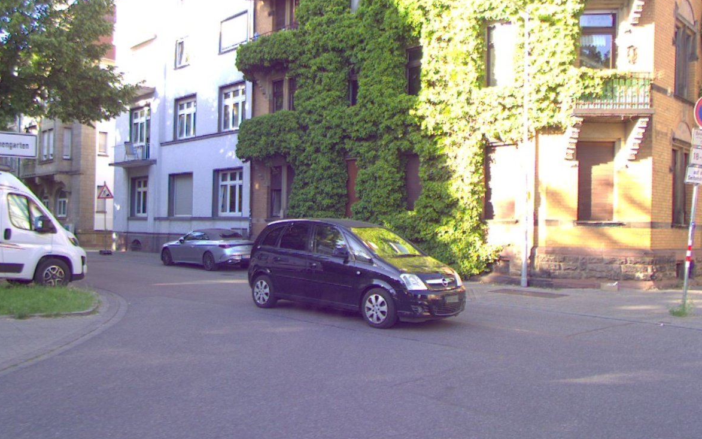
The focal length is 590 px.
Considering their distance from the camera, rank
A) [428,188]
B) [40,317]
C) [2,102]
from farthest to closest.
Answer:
[428,188]
[2,102]
[40,317]

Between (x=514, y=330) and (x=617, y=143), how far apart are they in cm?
969

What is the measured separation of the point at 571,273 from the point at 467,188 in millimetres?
3466

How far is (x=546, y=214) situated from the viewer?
1643 cm

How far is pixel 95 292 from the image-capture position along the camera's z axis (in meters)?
11.8

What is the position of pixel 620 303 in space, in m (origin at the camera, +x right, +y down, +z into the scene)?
(5.36, 1.63, 12.69)

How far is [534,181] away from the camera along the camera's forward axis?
16522 mm

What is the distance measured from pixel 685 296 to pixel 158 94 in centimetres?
2445

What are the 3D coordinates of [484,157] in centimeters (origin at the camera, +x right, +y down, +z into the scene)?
(380, -173, 1771)

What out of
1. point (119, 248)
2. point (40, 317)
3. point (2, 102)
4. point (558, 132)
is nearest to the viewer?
point (40, 317)

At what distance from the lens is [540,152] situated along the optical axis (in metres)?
16.4

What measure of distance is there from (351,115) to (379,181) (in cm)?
255

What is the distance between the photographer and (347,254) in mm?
9274

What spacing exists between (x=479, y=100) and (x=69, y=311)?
40.8ft

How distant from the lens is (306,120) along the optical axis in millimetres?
21364

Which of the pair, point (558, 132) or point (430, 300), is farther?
point (558, 132)

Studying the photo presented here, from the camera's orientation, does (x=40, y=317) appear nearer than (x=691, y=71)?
Yes

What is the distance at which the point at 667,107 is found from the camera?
17758 mm

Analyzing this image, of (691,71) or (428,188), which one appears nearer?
(428,188)

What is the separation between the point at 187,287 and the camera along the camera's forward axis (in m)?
13.2

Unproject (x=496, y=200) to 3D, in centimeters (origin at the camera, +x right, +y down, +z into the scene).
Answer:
(406, -50, 1747)

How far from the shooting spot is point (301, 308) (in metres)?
10.1

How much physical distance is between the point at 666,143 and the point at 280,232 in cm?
1300
